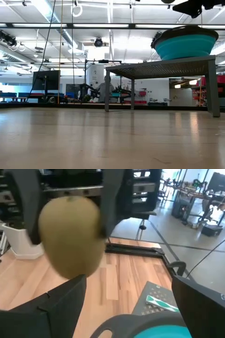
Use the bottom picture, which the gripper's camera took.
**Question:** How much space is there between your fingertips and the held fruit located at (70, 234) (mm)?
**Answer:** 54mm

